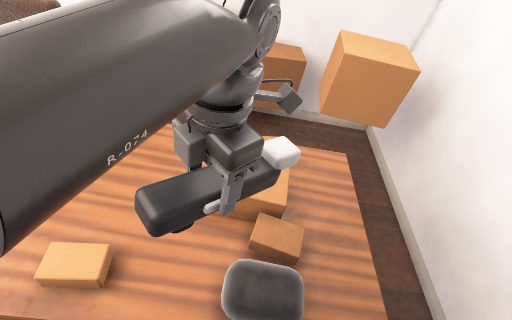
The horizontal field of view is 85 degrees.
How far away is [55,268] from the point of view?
56.6cm

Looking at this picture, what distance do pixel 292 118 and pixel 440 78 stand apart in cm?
109.0

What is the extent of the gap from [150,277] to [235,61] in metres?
0.596

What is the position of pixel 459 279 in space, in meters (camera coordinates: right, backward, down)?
(0.943, -1.297, 0.554)

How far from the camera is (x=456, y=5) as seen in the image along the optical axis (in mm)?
1603

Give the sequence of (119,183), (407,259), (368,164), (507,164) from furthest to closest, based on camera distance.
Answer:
(368,164) > (407,259) > (507,164) > (119,183)

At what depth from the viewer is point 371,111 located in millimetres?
1434

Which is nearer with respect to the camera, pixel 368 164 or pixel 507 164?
pixel 507 164

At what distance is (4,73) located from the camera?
0.094 m

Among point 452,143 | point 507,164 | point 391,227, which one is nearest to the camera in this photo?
point 507,164

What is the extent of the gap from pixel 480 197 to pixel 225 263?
122.9 centimetres

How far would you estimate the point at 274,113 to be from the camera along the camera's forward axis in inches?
94.04

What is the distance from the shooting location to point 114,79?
0.389 feet

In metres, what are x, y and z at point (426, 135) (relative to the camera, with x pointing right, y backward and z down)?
(1.022, -1.678, -0.147)

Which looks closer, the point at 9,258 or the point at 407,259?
the point at 9,258

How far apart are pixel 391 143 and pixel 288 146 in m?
1.835

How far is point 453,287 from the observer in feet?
4.338

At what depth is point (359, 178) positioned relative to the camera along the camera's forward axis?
2031 millimetres

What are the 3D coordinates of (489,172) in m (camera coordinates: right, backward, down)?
(1.030, -1.234, 0.055)

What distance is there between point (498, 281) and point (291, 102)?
1.343 meters

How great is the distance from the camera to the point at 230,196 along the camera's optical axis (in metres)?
0.335

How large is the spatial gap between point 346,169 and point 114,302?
0.790 meters

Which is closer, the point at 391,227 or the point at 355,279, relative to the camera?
the point at 355,279
